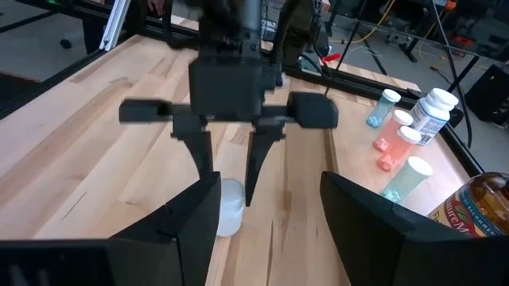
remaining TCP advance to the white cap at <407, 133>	0.207 m
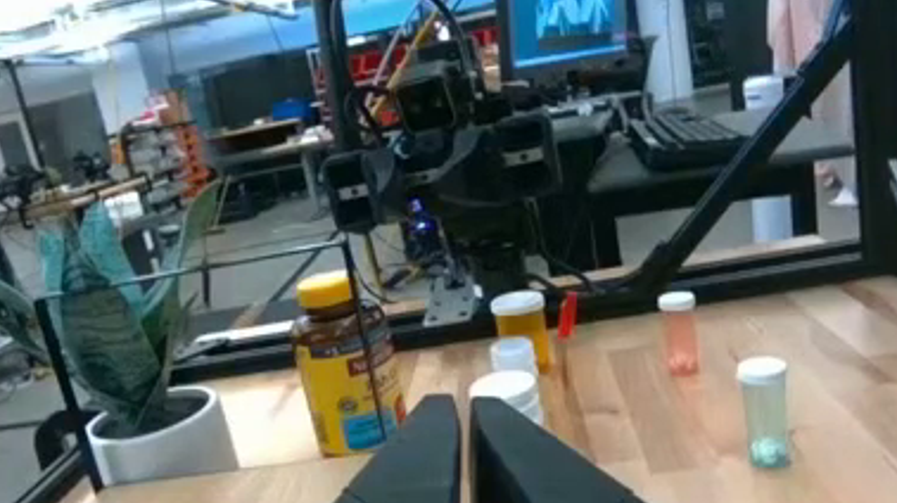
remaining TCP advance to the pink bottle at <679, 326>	0.380 m
